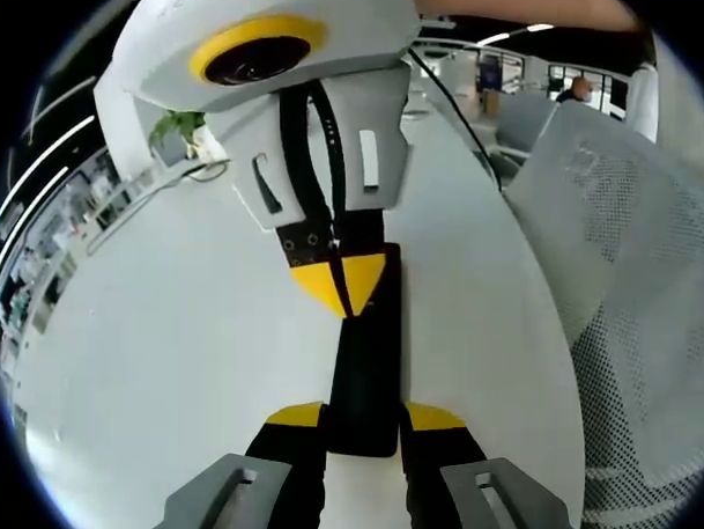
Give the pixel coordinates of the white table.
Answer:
(157, 353)

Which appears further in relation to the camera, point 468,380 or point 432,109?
point 432,109

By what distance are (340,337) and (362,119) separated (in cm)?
11.7

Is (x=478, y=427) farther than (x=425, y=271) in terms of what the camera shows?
No

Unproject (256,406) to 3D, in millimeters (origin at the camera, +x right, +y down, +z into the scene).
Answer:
(-62, 87, 126)

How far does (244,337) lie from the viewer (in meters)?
0.165

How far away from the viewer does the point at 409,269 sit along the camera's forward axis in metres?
0.188

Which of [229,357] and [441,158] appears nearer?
[229,357]

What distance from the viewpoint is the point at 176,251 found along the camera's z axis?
27.7cm

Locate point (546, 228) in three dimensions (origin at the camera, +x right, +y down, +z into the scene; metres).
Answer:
(0.225, -0.047, 0.218)

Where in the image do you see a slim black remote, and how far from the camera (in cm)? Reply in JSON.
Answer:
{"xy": [365, 360], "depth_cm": 12.8}

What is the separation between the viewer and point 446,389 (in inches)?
4.66

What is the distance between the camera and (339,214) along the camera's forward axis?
10.7 centimetres

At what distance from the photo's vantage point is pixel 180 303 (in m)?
0.202

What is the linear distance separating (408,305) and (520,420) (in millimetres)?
109

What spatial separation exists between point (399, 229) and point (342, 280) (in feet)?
0.377

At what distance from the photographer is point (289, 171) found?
95mm

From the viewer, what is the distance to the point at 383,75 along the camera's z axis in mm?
70

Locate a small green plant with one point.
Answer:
(179, 129)

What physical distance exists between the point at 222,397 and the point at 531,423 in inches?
7.72
